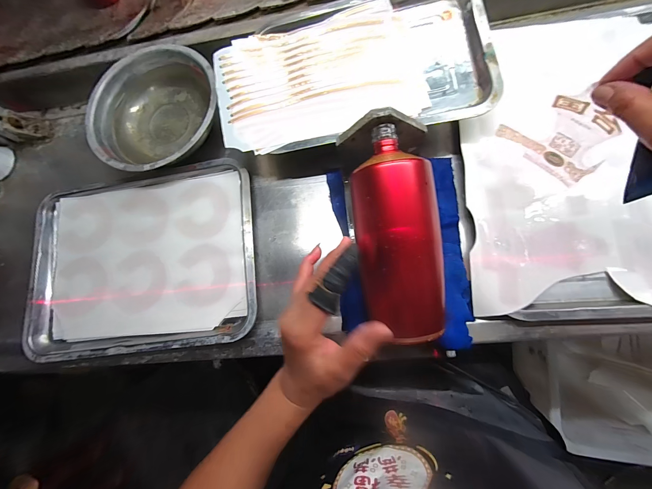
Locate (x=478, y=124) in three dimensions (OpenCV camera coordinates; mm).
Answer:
(201, -158, 376)

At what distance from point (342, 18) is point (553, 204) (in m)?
0.369

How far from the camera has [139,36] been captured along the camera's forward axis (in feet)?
1.569

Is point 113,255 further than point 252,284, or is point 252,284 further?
point 113,255

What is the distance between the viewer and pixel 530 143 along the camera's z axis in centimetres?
32.5

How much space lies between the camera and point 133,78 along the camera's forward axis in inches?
17.90

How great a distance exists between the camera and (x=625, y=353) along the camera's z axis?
0.779 meters

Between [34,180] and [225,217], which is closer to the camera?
[225,217]

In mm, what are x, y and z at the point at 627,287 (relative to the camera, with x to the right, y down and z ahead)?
(334, 48, 318)

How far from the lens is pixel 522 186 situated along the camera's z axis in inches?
14.22

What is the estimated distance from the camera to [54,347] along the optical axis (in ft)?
1.342

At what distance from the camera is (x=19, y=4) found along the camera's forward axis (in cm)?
55.6

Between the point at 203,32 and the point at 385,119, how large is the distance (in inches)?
14.69

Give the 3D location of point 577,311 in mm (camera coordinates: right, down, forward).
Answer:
(273, 73, 312)

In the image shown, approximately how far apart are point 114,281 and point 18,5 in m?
0.607

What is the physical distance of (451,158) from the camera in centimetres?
39.0

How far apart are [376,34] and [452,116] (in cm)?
16.4

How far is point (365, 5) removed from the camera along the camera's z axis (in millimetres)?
392

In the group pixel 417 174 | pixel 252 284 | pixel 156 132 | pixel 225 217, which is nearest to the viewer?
pixel 417 174

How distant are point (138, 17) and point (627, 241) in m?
0.779

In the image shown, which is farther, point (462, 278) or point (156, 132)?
point (156, 132)

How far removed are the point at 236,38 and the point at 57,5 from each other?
425 mm

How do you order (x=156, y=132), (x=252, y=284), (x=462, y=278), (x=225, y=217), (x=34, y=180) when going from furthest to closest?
(x=34, y=180), (x=156, y=132), (x=225, y=217), (x=252, y=284), (x=462, y=278)
